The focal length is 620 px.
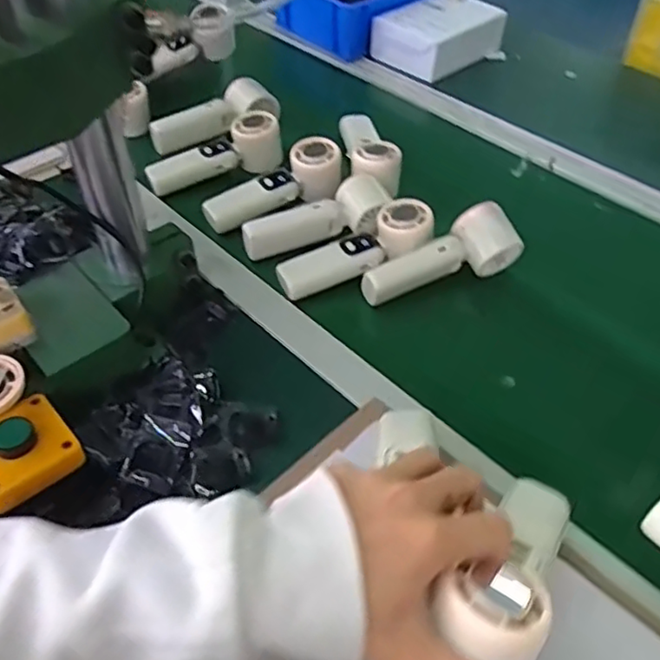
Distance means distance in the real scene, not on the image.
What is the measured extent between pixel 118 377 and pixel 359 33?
685 millimetres

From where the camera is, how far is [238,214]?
0.679 meters

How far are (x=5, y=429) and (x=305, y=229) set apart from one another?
347mm

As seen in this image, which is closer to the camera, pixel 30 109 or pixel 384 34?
pixel 30 109

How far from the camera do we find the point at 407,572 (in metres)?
0.293

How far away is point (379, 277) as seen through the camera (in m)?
0.592

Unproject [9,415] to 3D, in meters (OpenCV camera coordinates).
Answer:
(-0.231, 0.062, 0.450)

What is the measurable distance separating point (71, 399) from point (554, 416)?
18.93 inches

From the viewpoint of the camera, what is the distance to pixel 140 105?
2.576 feet

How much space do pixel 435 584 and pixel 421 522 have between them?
0.105ft

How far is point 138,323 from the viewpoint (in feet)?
1.793

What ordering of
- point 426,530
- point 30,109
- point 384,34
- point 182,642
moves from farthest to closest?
point 384,34 → point 30,109 → point 426,530 → point 182,642

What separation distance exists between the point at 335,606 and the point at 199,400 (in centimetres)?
26.3

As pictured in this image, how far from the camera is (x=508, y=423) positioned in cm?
67.7

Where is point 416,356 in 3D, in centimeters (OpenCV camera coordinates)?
(9.2, 2.8, 66.2)

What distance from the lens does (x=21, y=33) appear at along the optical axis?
37.3 cm

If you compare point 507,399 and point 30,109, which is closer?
point 30,109

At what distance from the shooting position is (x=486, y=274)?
0.637 meters

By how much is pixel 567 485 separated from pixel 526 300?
0.664ft

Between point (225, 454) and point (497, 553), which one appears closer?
point (497, 553)

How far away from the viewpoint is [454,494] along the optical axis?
0.334 meters

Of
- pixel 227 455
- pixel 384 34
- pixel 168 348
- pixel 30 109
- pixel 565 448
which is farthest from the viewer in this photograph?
pixel 384 34

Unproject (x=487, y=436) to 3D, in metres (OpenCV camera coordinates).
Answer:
(0.172, 0.116, 0.681)
